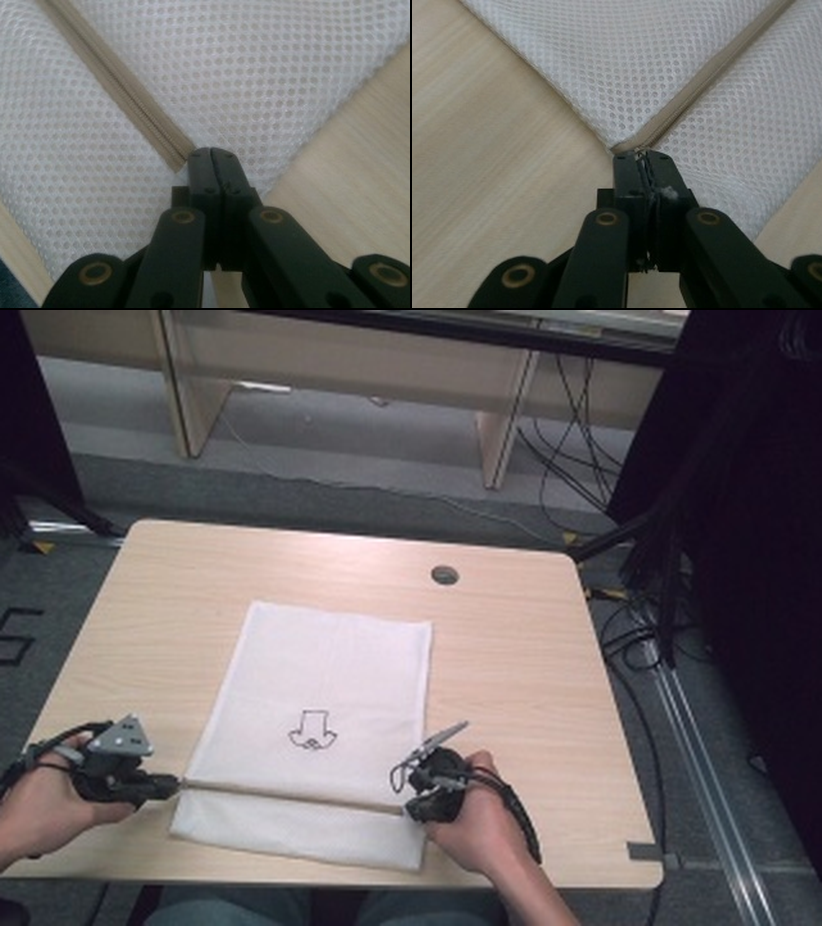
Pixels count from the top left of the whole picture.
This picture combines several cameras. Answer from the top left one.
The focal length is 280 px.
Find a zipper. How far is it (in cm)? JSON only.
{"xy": [124, 96], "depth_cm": 10.4}
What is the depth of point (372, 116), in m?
0.11
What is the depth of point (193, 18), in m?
0.11
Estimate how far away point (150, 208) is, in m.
0.10
